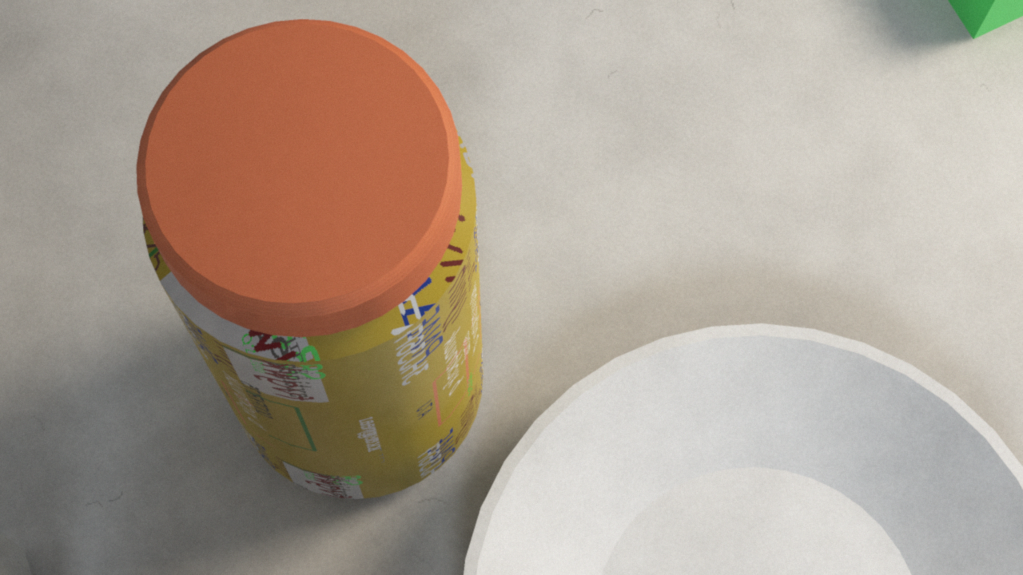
the jar seen at (321, 250) range from camera (centimetres):
30
the surface at (885, 363) range from camera (centimetres):
42
the surface at (294, 273) range from camera (centimetres):
30
the surface at (583, 472) range from camera (centimetres):
42
the surface at (873, 239) range from camera (centimetres):
45
the surface at (773, 391) range from camera (centimetres):
43
the surface at (293, 309) distance from viewpoint (centimetres):
30
real distance the surface at (583, 472) to the jar seen at (321, 250) (centimetres):
14
